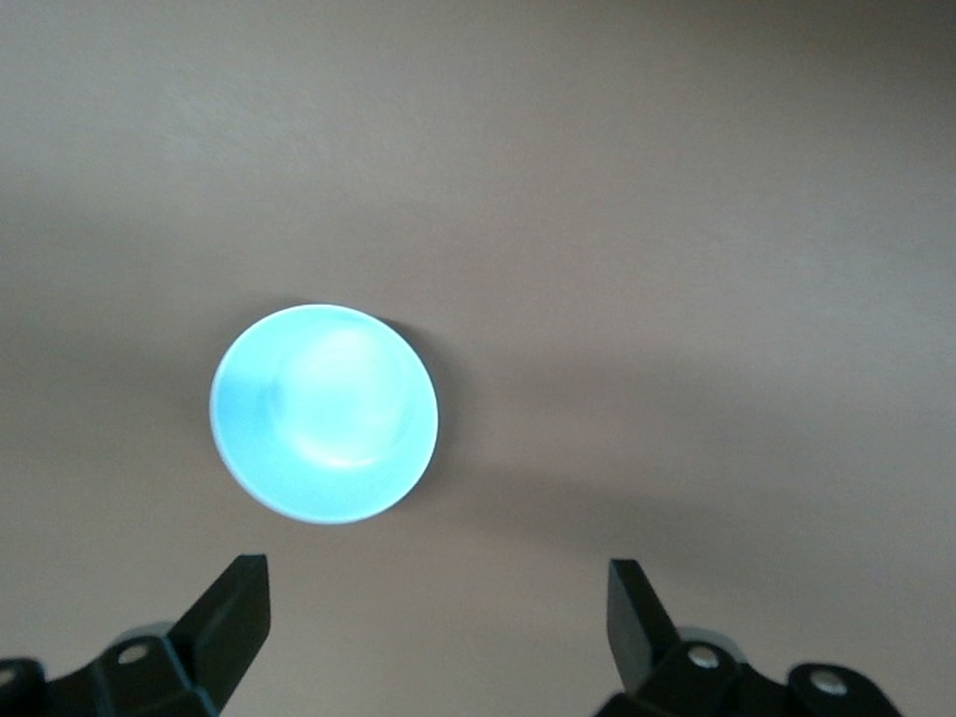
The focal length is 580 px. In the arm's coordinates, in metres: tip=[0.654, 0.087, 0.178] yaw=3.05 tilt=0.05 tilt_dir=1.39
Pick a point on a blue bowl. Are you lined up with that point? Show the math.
Blue bowl: at (323, 407)
Where the gripper would land: (462, 407)
Gap right in the picture ≈ -0.083 m
Gap up in the picture ≈ 0.002 m
Picture right, in the arm's axes = (cos(yaw), sin(yaw)) = (cos(3.05), sin(3.05)) = (-0.996, 0.091)
Picture up, in the arm's axes = (-sin(yaw), cos(yaw)) = (-0.091, -0.996)
Move = gap right * picture right + gap up * picture up = -0.083 * (-0.996, 0.091) + 0.002 * (-0.091, -0.996) = (0.082, -0.010) m
Goal = tip + move = (0.654, 0.087) + (0.082, -0.010) = (0.736, 0.077) m
Length of the move = sqrt(0.082^2 + (-0.010)^2) = 0.083 m
Lined up (within 0.02 m)? 0.083 >= 0.02, so no
